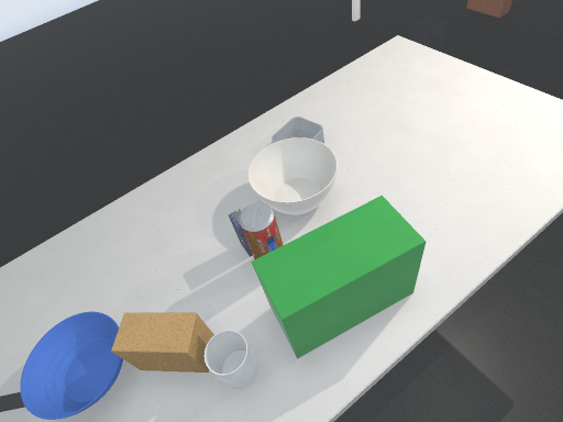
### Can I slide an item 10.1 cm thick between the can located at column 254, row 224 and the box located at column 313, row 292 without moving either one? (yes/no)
no

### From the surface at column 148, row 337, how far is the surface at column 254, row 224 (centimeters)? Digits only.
20.8

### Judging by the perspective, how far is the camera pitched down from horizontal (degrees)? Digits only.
50

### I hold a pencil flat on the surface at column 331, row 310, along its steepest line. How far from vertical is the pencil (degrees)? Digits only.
0

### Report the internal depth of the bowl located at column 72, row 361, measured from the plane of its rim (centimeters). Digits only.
5.2

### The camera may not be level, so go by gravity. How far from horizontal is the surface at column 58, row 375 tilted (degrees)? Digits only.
52

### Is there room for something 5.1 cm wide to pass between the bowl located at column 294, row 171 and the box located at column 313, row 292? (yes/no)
yes

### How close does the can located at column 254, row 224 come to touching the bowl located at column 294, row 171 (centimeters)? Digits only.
4.5

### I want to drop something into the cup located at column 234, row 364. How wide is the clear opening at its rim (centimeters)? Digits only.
5.5

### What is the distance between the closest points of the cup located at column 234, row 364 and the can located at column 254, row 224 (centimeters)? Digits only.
12.6

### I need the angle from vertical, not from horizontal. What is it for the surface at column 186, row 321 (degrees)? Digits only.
90

